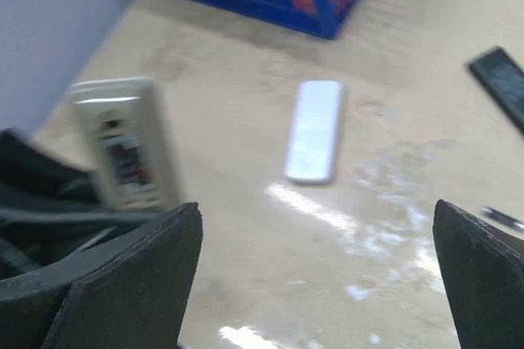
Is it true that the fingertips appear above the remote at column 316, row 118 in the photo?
no
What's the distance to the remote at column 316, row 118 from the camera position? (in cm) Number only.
48.4
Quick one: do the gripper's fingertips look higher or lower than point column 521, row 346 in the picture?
higher
